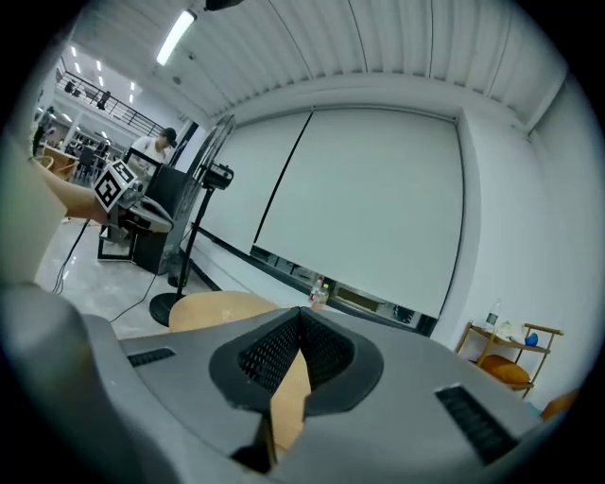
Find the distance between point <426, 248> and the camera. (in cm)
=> About 83.3 cm from the camera.
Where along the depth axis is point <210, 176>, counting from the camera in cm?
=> 76.7 cm.
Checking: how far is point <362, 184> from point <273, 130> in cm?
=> Around 155.5 cm.
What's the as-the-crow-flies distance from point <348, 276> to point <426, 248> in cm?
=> My estimate is 61.6 cm.
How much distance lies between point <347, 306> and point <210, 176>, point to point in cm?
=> I get 139.6 cm.
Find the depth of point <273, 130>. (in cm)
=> 173.3 cm.
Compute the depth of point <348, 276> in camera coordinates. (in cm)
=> 102.6 cm.
